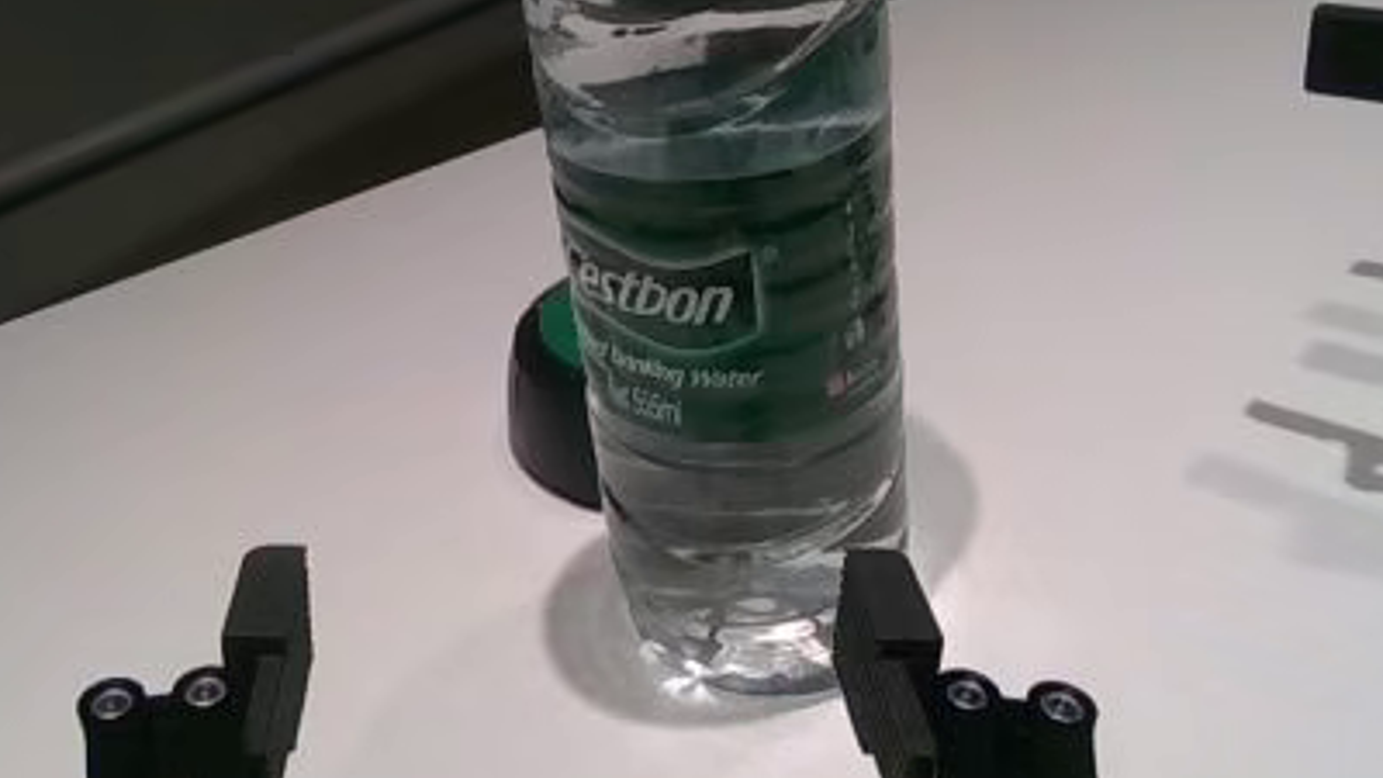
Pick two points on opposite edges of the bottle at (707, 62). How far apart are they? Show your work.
Actual size ≈ 5.8 cm
Edge pixels: (533, 73), (882, 52)
Size in pixels = sqrt((882 - 533)^2 + (73 - 52)^2) = 350 px
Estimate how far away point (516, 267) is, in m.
0.46
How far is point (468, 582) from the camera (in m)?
0.32
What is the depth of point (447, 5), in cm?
92.9
